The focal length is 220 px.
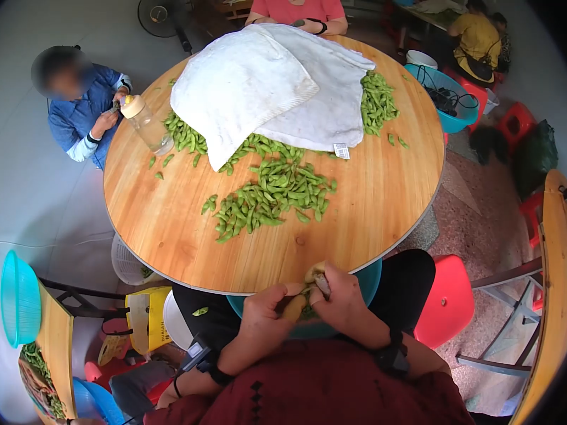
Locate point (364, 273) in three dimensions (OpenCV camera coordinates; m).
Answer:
(0.215, 0.160, 0.534)

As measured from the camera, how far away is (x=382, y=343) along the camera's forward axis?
252 millimetres

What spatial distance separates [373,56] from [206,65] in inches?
26.17

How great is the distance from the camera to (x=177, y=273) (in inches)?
15.38

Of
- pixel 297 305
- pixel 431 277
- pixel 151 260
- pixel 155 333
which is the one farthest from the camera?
pixel 155 333

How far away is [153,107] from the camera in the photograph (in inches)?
25.62

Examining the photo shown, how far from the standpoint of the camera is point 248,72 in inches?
14.58

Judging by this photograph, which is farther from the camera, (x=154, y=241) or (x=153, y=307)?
(x=153, y=307)

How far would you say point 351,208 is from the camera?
1.354 feet

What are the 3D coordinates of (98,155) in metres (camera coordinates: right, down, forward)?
(-0.903, -0.280, 0.758)

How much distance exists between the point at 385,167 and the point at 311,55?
297mm

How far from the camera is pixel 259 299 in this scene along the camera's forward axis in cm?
26.6

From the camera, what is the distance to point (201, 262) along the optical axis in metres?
0.40

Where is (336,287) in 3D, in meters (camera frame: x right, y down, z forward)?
(0.071, 0.099, 0.273)

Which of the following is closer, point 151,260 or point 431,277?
point 151,260

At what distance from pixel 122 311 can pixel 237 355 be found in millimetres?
767

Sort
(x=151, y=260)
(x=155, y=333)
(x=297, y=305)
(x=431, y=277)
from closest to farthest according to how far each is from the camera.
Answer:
(x=297, y=305) → (x=151, y=260) → (x=431, y=277) → (x=155, y=333)

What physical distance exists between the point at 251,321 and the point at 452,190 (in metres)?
1.54

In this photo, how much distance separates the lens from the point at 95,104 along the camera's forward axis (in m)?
0.61

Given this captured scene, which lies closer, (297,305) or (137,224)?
(297,305)

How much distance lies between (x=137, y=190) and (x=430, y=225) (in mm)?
1431

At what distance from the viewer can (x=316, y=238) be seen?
397 millimetres

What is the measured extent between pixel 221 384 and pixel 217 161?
43.6cm
